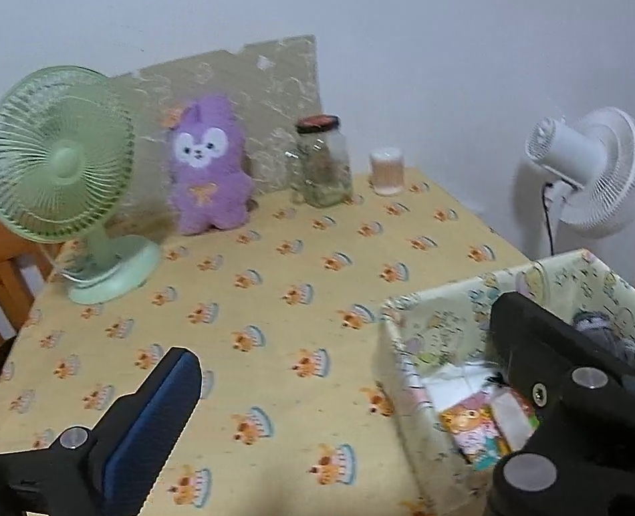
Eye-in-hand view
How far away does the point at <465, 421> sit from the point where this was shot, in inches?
9.9 inches, roughly.
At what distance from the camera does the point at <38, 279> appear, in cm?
Depth: 74.1 centimeters.
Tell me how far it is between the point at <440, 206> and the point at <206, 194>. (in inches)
Close to 14.8 inches.
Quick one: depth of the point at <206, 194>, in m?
Somewhere near 0.641 meters.
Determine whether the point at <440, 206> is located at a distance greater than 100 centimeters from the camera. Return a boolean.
False
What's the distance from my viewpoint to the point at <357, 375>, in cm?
Its depth is about 37.2 centimeters.
